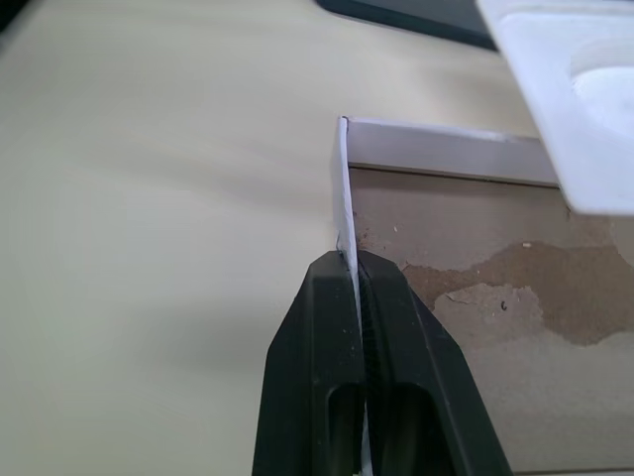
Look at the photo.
Question: Depth to pixel (375,174), please.
Answer: about 12.2cm

Question: Would you say pixel (467,314) sits under 5.7cm away from the camera? Yes or no?
Answer: no

Question: Give me the depth of pixel (507,140).
Answer: about 11.7cm

Question: 5cm — is pixel (455,283) closer than that to the camera? Yes or no?
Answer: no

Question: what depth is pixel (517,236) at
Answer: about 12.3cm

Question: Depth to pixel (524,446), please.
Answer: about 9.6cm

